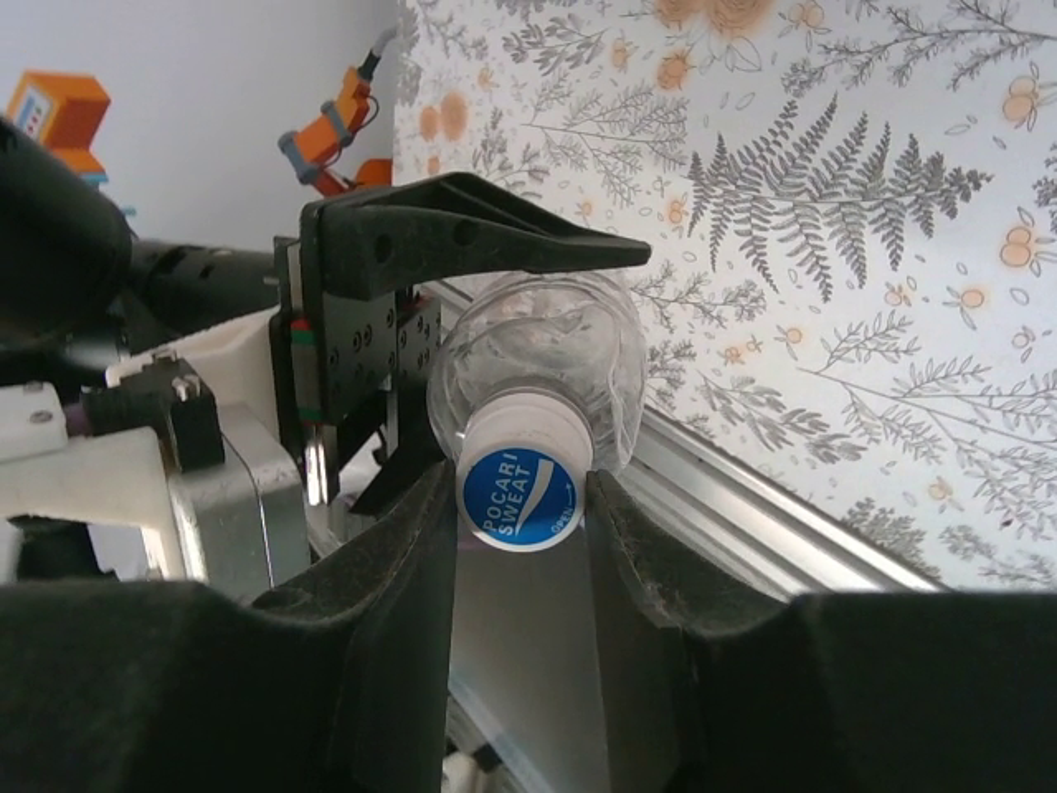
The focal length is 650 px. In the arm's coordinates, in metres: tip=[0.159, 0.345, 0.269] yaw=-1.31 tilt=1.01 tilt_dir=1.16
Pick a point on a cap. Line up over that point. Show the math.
Cap: pixel (519, 503)
Where the gripper would land: (954, 331)
Offset right in the image ≈ 0.011 m, ignoring height (the point only appears left of the landing spot because of the viewpoint)
Offset up in the image ≈ 0.001 m
Image right, in the arm's axes = (cos(yaw), sin(yaw)) = (cos(-1.31), sin(-1.31)) = (0.258, -0.966)
Image up, in the arm's axes = (-sin(yaw), cos(yaw)) = (0.966, 0.258)
Move = offset right × image right + offset up × image up = 0.011 × (0.258, -0.966) + 0.001 × (0.966, 0.258) = (0.004, -0.010) m
New position = tip + move = (0.159, 0.345) + (0.004, -0.010) = (0.163, 0.335) m
Distance to move = √(0.004² + (-0.010)²) = 0.011 m
Lined up before the move (within 0.02 m)? 0.011 < 0.02, so yes
